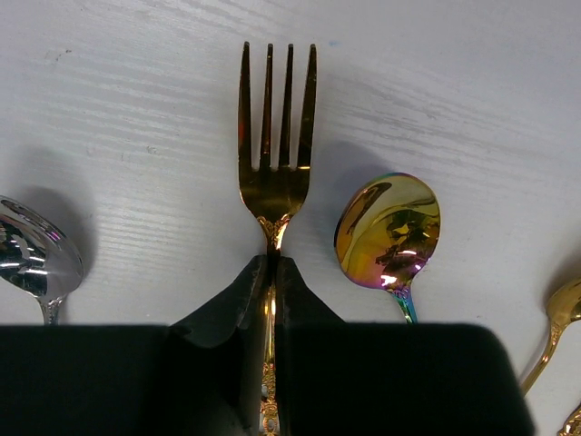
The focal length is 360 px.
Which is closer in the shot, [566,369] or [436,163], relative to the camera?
[436,163]

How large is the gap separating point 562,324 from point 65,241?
221 mm

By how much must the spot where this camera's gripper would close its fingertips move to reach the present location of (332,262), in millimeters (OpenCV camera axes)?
(25, -1, 2)

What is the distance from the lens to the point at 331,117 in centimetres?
12.6

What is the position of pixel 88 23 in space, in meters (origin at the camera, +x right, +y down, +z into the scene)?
(-0.061, -0.062, 0.108)

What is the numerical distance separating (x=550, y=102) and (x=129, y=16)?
0.150 m

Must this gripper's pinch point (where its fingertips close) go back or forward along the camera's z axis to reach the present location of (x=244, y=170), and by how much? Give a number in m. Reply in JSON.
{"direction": "back", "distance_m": 0.023}

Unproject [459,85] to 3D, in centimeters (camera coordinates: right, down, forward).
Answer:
(6.2, -4.9, 12.6)

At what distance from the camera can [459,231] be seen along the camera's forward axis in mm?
151

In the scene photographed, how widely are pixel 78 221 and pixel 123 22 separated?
0.072 meters

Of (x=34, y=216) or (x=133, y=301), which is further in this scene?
(x=133, y=301)

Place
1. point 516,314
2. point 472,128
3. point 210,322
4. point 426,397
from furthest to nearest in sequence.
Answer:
1. point 516,314
2. point 472,128
3. point 210,322
4. point 426,397

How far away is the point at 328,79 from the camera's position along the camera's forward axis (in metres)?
0.121

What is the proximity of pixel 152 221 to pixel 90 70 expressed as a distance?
0.055 m

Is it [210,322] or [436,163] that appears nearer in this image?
[210,322]

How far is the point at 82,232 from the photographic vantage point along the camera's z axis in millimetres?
135

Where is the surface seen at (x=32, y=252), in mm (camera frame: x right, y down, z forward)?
(-85, 10, 117)

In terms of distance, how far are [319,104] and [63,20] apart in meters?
0.084

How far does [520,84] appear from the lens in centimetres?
12.8

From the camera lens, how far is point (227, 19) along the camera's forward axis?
11.1 centimetres

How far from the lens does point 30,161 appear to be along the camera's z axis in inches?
4.83

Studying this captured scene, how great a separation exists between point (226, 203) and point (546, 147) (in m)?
0.128

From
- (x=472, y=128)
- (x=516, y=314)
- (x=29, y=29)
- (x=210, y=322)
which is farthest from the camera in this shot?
(x=516, y=314)

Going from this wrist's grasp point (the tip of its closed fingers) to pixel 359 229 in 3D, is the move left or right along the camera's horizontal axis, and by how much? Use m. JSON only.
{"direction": "right", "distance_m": 0.029}

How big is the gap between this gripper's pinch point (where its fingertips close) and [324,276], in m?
0.023

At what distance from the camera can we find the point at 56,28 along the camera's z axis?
0.353 feet

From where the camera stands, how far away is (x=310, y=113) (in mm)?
119
